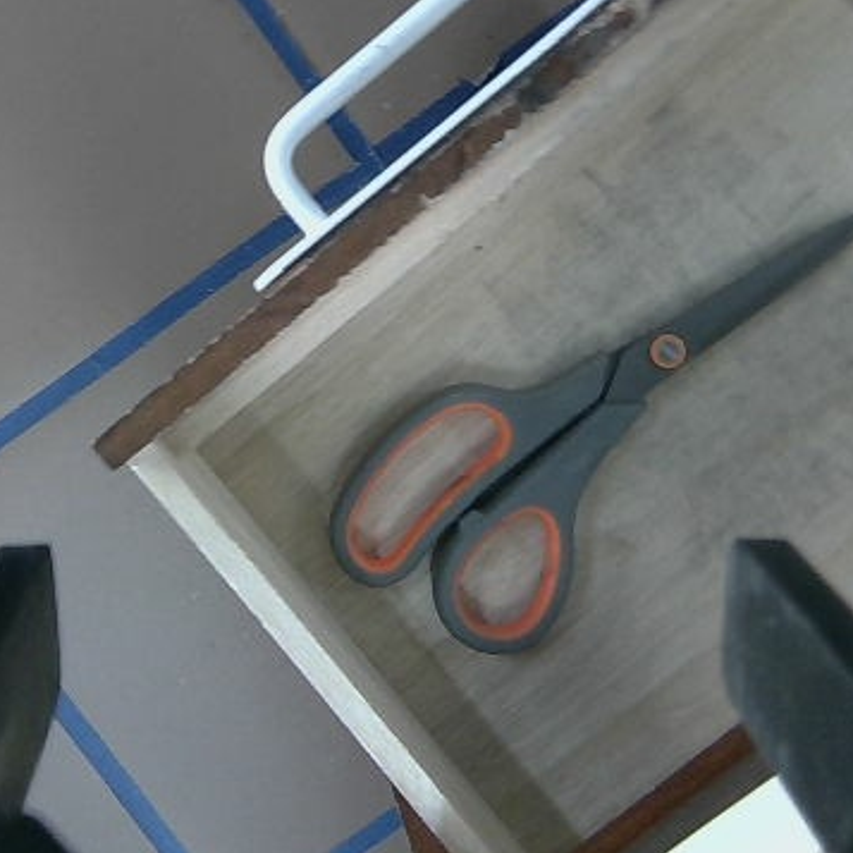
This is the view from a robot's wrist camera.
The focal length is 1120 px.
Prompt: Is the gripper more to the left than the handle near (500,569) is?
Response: yes

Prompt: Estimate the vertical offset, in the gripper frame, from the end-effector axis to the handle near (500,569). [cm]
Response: down: 9.0 centimetres

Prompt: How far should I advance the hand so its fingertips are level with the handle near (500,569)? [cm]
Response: about 17.8 centimetres

